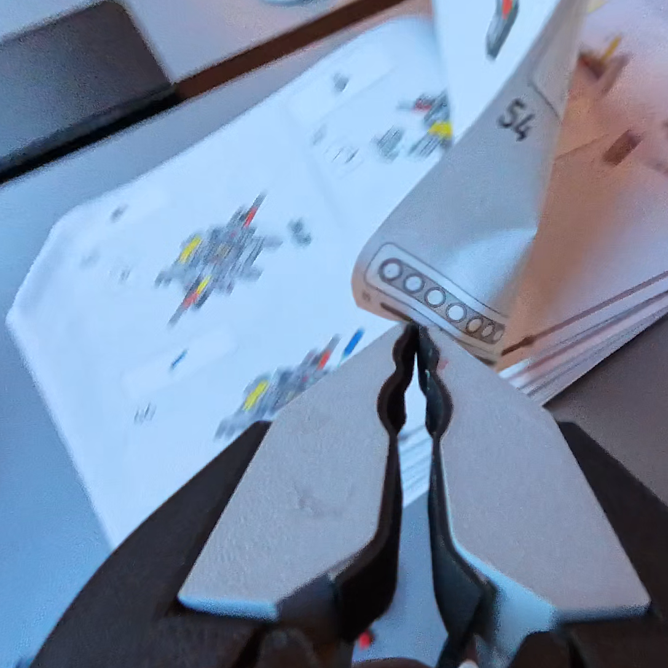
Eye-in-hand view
[request] Which of the two, the surface at (380, 116) or the surface at (456, 571), is further from the camera? Answer in a sentence.
[reply] Between the surface at (380, 116) and the surface at (456, 571), the object deeper in the scene is the surface at (380, 116).
[request] How far is the surface at (451, 607) from me, looking through this camera? Answer in cm. Answer in a sentence.
[reply] The surface at (451, 607) has a depth from the camera of 7.1 cm.
[request] Given 20 cm, is the surface at (8, 96) nearer the camera than that? Reply YES or NO.
[reply] NO
[request] Compute the depth of the surface at (92, 195) in camera coordinates. Answer in cm. Answer in a sentence.
[reply] The surface at (92, 195) has a depth from the camera of 30.0 cm.
